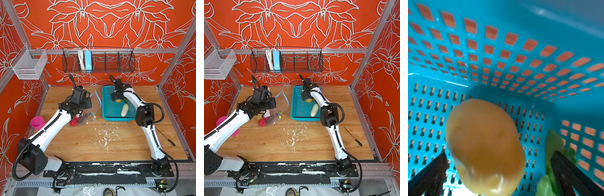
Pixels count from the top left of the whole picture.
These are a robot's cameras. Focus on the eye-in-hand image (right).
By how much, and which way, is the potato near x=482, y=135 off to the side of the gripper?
1.3 cm left
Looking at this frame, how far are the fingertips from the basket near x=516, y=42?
about 8.5 cm
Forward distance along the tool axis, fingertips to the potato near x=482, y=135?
about 0.7 cm
